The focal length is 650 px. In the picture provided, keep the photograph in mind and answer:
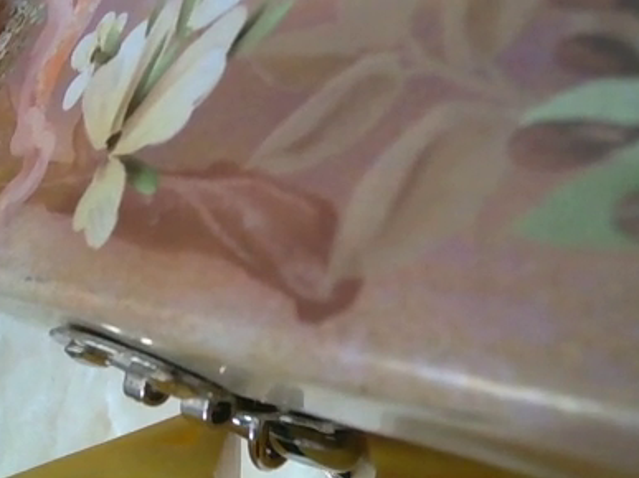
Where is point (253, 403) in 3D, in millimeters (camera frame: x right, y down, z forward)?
(-7, 18, 72)

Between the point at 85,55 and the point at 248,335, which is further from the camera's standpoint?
the point at 85,55

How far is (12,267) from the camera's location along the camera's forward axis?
6.6cm

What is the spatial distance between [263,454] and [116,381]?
128mm

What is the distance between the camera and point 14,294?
0.067 meters

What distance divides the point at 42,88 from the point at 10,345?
0.646ft

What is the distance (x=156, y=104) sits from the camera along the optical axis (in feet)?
0.199

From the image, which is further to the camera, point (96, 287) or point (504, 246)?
point (96, 287)

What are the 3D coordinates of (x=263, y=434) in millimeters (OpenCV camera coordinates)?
(-6, 22, 75)

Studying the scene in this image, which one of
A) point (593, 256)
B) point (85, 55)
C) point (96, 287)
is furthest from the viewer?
point (85, 55)

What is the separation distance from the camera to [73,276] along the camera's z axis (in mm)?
58

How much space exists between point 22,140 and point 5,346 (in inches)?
7.88

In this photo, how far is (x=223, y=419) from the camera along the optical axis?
73 mm

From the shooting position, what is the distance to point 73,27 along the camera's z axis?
8.3 centimetres

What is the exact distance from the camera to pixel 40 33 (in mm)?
90

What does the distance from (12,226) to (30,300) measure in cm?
1.0

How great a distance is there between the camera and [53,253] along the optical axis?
61mm

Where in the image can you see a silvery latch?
(119, 363)
